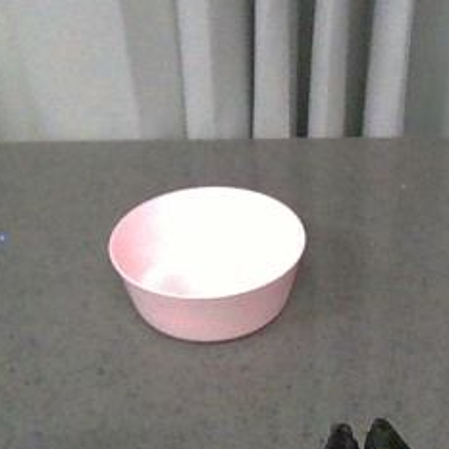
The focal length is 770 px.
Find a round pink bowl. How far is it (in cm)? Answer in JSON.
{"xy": [205, 257], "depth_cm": 53.1}
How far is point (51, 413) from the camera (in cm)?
41.8
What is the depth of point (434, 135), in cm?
71.1
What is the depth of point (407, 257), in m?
0.545
